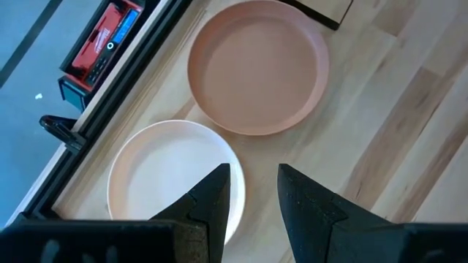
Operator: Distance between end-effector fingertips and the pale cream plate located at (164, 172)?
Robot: 250 mm.
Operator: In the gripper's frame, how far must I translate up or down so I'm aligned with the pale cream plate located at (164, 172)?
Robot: Down 109 mm.
